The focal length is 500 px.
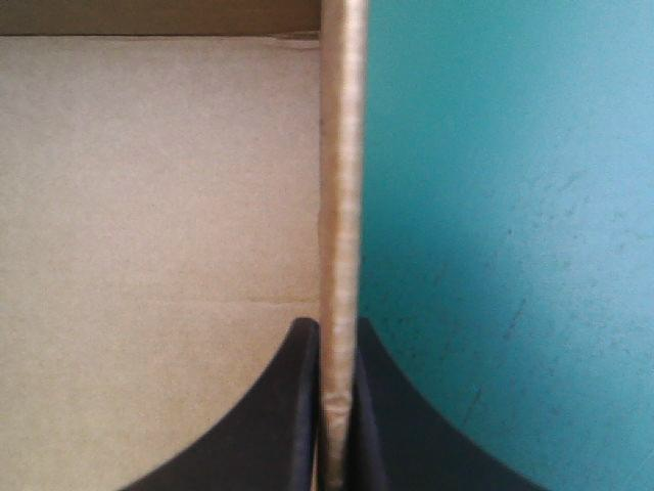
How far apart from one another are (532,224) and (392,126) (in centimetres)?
11.1

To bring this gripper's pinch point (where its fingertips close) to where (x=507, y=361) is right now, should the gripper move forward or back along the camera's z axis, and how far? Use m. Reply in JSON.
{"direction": "forward", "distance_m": 0.150}

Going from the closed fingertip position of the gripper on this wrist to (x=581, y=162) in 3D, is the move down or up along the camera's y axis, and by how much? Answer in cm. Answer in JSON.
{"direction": "up", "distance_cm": 6.5}

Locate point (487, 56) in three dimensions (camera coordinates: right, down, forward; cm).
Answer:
(10.4, -10.5, 32.5)

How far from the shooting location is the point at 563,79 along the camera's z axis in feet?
0.986

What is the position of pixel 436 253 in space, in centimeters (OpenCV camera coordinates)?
(6.7, 1.9, 30.4)

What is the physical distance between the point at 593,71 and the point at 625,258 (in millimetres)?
111

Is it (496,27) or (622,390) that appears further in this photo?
(496,27)

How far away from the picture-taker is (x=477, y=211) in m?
0.301

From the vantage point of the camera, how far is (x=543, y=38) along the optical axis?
31.3 centimetres

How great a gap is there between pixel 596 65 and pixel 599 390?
0.179 meters

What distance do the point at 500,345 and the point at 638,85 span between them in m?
0.162

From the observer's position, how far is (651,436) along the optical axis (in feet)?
0.777

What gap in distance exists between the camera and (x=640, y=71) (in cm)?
28.3

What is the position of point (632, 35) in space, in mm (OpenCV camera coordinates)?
(175, -106, 290)

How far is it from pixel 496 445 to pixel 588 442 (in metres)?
0.043

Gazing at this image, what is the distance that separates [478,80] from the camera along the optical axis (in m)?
0.323

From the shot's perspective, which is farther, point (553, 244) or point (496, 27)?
point (496, 27)

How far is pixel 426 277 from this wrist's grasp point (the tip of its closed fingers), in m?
0.189

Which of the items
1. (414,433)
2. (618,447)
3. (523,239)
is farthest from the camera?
(523,239)

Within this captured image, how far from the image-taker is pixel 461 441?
7.3 cm

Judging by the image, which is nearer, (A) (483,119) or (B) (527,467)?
(B) (527,467)

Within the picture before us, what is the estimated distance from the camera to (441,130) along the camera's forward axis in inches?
12.75

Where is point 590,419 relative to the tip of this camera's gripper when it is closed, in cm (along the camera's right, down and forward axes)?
(12.8, 6.5, 12.7)

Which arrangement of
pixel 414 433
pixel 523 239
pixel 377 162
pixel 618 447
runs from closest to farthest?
pixel 414 433 < pixel 618 447 < pixel 523 239 < pixel 377 162

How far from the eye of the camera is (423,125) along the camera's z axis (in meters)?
0.330

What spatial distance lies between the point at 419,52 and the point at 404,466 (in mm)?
323
